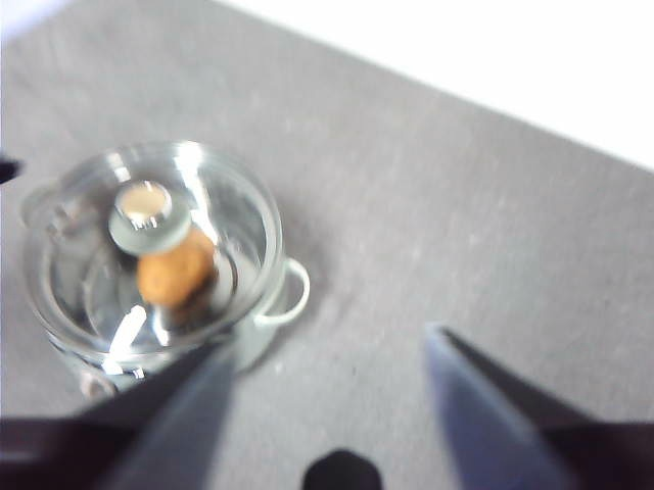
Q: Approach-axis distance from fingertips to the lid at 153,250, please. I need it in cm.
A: 26.2
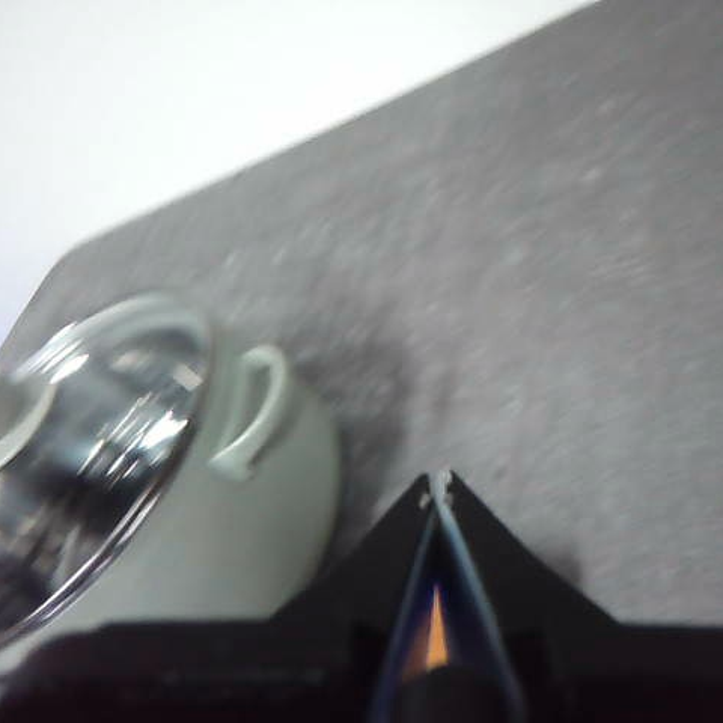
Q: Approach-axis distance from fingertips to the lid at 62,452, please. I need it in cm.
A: 29.7
